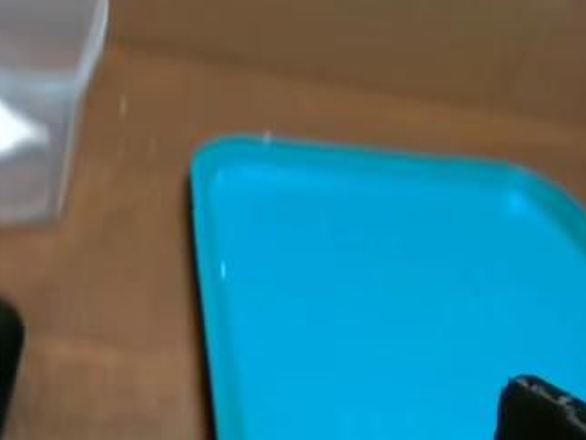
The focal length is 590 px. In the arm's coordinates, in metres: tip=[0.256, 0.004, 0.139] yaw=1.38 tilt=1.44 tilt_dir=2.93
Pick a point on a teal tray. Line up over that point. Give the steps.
Teal tray: at (413, 277)
Spot straight below the gripper: below the picture
Gap right in the picture ≈ 0.150 m
Gap up in the picture ≈ 0.217 m
Picture right, in the arm's axes = (cos(yaw), sin(yaw)) = (cos(1.38), sin(1.38)) = (0.190, 0.982)
Picture up, in the arm's axes = (-sin(yaw), cos(yaw)) = (-0.982, 0.190)
Move = gap right * picture right + gap up * picture up = 0.150 * (0.190, 0.982) + 0.217 * (-0.982, 0.190) = (-0.185, 0.189) m
Target = tip + move = (0.256, 0.004) + (-0.185, 0.189) = (0.071, 0.193) m
Length of the move = sqrt((-0.185)^2 + 0.189^2) = 0.264 m
Lined up before moving (within 0.02 m)? 0.264 >= 0.02, so no
